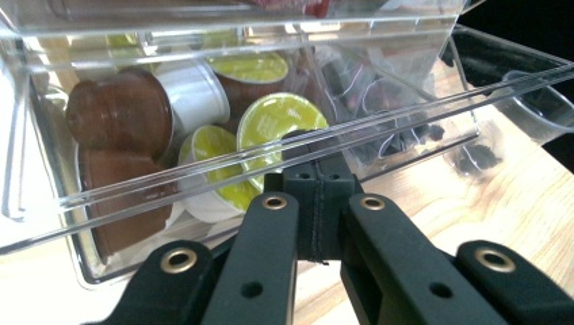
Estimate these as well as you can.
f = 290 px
nearer the camera, pixel x=29, y=283 or pixel x=520, y=220 ... pixel x=29, y=283
pixel x=456, y=121 or pixel x=164, y=137 in front ... pixel x=164, y=137
pixel x=428, y=249 camera range ... 6.1 centimetres
farther target (pixel x=335, y=67, pixel x=393, y=301) ... pixel x=335, y=67
